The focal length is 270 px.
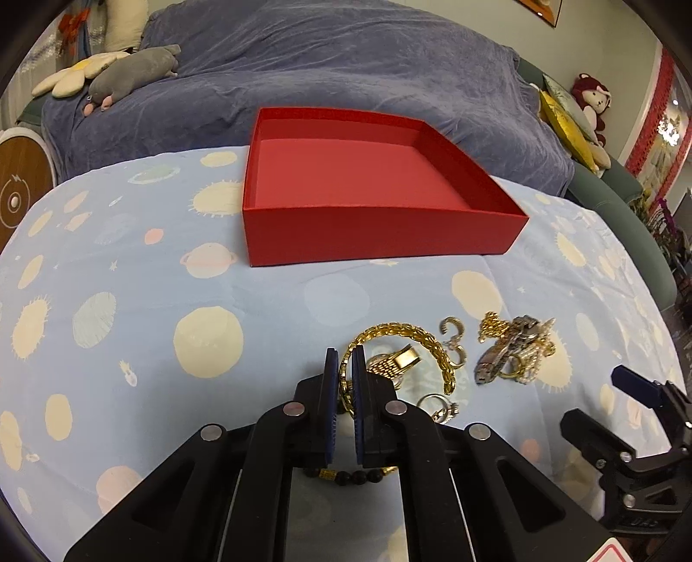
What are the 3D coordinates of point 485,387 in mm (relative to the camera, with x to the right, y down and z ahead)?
(90, 63, 150)

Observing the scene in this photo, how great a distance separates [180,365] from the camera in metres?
0.13

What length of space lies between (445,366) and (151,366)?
168 mm

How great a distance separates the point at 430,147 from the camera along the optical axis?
0.33 metres

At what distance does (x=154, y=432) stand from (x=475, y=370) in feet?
0.65

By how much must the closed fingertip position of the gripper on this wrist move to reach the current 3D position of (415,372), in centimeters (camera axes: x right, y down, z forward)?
(4.1, 1.4, 2.0)

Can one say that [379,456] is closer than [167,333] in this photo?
Yes

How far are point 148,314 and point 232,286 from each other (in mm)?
63

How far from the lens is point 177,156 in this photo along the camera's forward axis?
266 mm

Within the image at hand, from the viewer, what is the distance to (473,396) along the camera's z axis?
0.478 feet

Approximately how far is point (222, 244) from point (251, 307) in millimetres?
64

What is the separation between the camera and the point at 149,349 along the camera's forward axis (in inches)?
5.01

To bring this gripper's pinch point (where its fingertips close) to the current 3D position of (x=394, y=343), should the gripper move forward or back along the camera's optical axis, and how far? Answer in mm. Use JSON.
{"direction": "forward", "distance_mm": 30}

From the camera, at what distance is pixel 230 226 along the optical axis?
0.20 metres

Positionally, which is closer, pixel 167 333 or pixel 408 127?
pixel 167 333

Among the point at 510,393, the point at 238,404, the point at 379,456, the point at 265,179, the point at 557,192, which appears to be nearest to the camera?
the point at 379,456

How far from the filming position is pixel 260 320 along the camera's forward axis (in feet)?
0.51

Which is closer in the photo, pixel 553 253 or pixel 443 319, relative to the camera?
pixel 443 319

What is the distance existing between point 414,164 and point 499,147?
0.71 metres

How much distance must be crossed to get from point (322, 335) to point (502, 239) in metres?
0.18

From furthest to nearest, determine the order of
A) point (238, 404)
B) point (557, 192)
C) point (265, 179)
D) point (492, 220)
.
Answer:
point (557, 192) → point (265, 179) → point (492, 220) → point (238, 404)

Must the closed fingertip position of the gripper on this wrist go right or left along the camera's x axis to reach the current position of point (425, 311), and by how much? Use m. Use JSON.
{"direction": "right", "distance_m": 0.054}

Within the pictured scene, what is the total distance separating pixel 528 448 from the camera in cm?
12.4

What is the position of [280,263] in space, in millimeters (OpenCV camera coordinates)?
(-46, -18, 180)

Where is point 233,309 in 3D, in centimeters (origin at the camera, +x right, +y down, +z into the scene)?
(-7.1, 1.1, 15.5)

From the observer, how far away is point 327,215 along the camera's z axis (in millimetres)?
156

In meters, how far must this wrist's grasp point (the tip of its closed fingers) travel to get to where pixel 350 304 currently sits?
0.05
